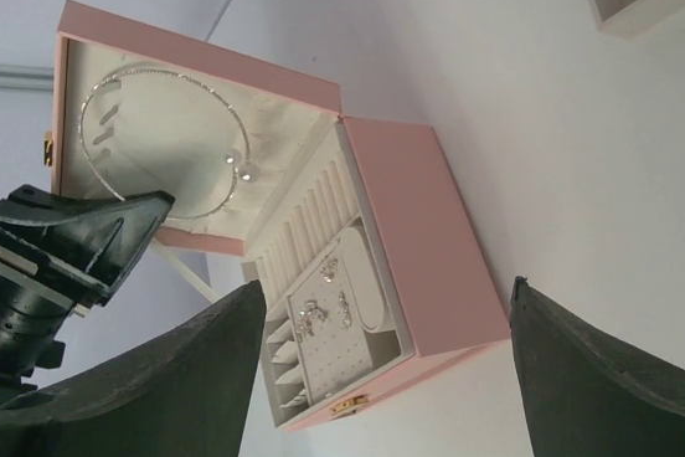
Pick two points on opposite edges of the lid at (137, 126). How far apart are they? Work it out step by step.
Actual size: about 17.4 cm
Endpoints: (54, 99), (293, 176)
Size in the image = sqrt((293 - 54)^2 + (176 - 99)^2) = 251 px
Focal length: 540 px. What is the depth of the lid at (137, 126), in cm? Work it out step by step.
Distance = focal length * actual size / size in the image = 540 * 17.4 / 251 = 37.4 cm
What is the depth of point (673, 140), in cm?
26.1
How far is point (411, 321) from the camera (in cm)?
30.9
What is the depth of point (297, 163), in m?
0.426
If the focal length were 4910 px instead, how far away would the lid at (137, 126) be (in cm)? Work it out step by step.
Distance = focal length * actual size / size in the image = 4910 * 17.4 / 251 = 340.4 cm
